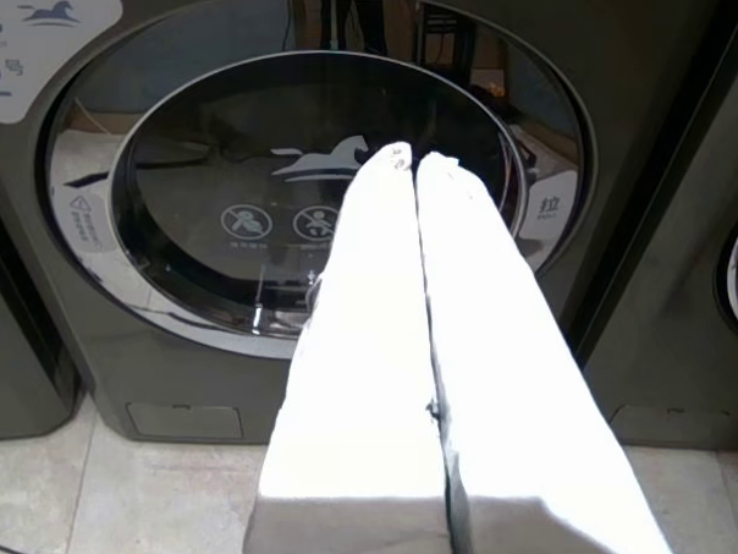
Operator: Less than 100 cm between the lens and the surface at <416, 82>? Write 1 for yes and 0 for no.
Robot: 1
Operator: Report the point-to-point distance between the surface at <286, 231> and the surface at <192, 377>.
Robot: 33.6 cm
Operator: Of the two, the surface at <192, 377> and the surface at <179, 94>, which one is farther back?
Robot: The surface at <192, 377>
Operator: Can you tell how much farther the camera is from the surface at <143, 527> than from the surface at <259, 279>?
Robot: 27.8 cm
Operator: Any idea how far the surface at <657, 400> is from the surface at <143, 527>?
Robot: 76.8 cm
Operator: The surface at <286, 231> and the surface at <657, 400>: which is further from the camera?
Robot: The surface at <657, 400>
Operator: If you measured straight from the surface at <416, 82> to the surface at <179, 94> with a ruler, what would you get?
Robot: 20.4 cm
